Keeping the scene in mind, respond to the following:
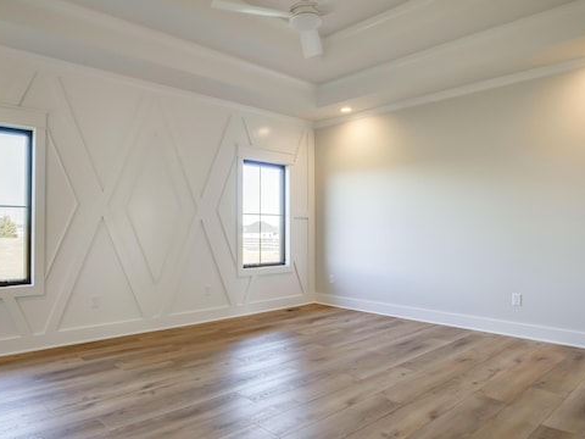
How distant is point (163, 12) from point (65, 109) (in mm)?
1381

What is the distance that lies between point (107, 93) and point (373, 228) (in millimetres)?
3765

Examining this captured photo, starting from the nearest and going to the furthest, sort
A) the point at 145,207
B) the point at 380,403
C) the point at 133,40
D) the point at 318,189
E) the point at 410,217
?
the point at 380,403
the point at 133,40
the point at 145,207
the point at 410,217
the point at 318,189

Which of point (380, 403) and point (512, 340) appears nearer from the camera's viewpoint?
point (380, 403)

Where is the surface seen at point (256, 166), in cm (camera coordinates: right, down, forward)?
(-52, -76, 599)

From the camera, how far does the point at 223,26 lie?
394cm

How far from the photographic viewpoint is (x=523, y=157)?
467cm

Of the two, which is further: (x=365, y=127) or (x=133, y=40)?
(x=365, y=127)

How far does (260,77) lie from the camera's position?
5051 mm

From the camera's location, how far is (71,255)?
4024mm

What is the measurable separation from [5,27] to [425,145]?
4.58 m

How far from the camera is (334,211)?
641 centimetres

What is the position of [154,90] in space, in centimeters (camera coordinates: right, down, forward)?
(-157, -145, 465)

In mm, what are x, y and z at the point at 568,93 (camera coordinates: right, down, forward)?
(2732, -1255, 4420)

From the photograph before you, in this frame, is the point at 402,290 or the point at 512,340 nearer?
the point at 512,340

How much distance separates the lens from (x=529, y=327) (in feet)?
15.0

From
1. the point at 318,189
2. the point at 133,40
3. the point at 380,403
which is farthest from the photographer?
the point at 318,189

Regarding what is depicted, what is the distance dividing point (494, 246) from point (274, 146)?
3066mm

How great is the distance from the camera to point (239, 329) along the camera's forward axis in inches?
188

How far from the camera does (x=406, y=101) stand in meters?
5.52

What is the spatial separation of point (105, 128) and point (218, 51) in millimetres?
1472

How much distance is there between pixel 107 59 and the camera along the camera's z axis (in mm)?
3940

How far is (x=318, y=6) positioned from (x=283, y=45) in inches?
25.0
